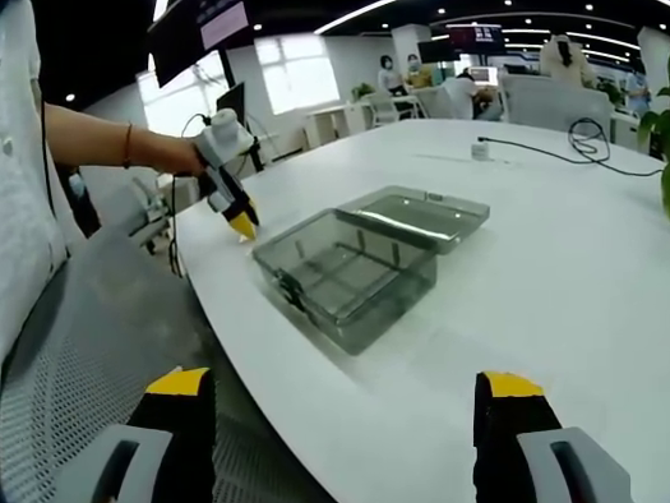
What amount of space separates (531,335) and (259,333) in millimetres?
246

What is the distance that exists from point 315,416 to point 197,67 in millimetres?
5497

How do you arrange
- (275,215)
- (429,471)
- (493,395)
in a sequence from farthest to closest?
(275,215) > (429,471) > (493,395)

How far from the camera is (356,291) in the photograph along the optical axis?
0.267m

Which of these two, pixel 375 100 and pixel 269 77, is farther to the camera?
pixel 269 77

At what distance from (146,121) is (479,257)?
207.22 inches

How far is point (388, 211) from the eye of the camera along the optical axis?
0.346 metres

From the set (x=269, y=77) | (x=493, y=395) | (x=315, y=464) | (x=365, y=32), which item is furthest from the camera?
(x=365, y=32)

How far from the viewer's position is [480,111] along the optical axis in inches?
73.80

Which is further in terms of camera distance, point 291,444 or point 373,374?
point 373,374

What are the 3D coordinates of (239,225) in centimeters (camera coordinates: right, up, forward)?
(-14.9, 4.1, 40.0)

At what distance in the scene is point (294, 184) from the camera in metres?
0.656

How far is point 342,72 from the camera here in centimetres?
507.3

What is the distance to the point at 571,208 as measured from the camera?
286 millimetres

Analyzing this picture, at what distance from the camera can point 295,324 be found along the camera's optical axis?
251mm

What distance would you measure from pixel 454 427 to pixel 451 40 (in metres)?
3.044

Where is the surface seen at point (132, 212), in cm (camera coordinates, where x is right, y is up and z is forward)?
(-209.2, 40.3, 218.3)

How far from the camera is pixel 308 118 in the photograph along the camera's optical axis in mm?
4657

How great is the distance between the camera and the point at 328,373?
196 mm

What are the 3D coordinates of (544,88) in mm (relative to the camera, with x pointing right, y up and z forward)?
(1061, 847, 875)

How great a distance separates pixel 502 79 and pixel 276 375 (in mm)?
1874

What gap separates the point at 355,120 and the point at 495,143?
3632mm

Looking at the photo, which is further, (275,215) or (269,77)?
(269,77)
